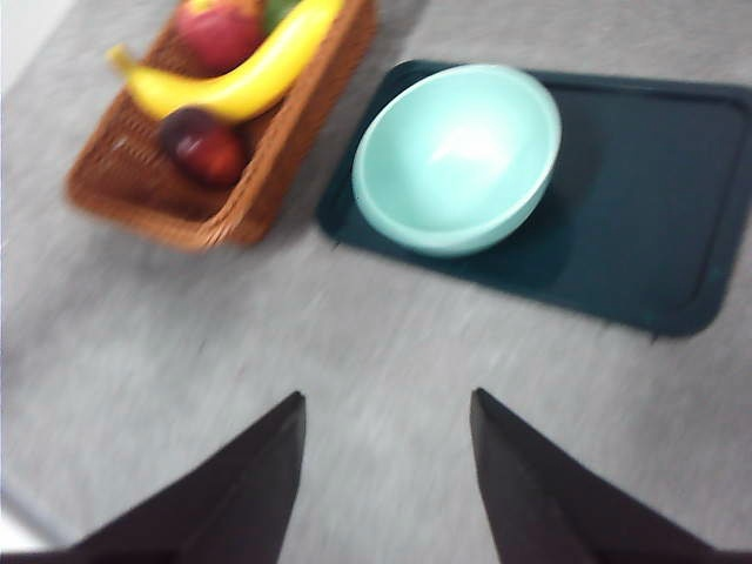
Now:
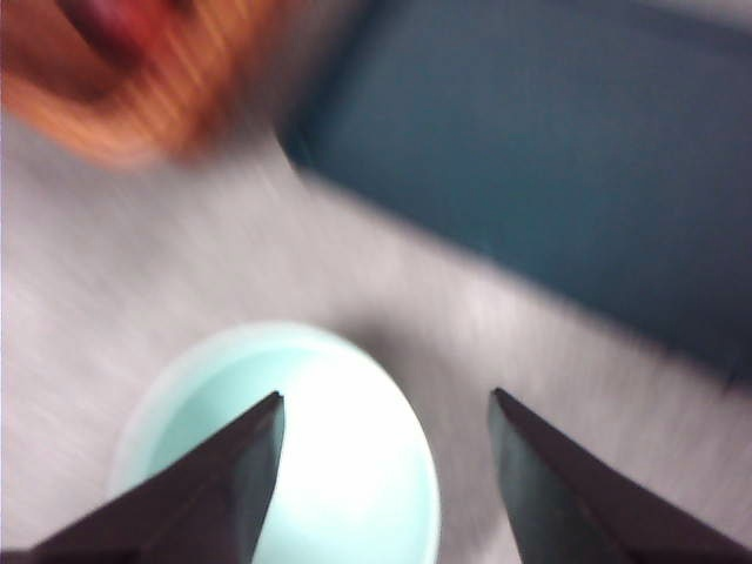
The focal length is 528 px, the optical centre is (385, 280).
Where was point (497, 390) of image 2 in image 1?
on the gripper
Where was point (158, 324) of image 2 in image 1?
[238, 366]
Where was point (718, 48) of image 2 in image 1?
[610, 107]
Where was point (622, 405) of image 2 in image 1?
[577, 367]
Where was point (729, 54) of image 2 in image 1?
[618, 109]
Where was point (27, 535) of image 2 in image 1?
hidden
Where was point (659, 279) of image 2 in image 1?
[590, 272]
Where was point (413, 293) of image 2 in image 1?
[417, 312]
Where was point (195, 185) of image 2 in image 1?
[255, 264]
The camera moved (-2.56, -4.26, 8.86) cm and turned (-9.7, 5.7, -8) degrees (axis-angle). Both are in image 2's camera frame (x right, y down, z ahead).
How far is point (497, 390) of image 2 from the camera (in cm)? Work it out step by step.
In image 1: it moves with the camera, so can't triangulate
Depth by eye ≈ 12.5 cm
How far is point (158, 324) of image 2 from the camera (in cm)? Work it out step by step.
In image 1: (238, 366)
Lens distortion: small
Corrected for the turn = (238, 366) rotated by (9.7, -5.7, 8) degrees = (177, 252)
Shift in y = 252 - 324 = -72 px
Pixels from centre = 252 - 280 = -28 px
Depth = (focal length · move down - pixels from centre · move ahead) / shift = (528 · (-4.26) - (-28) · 8.86) / (-72) = (-2249.28 - (-248.08)) / (-72) = -2001.2 / (-72) = 27.8 cm
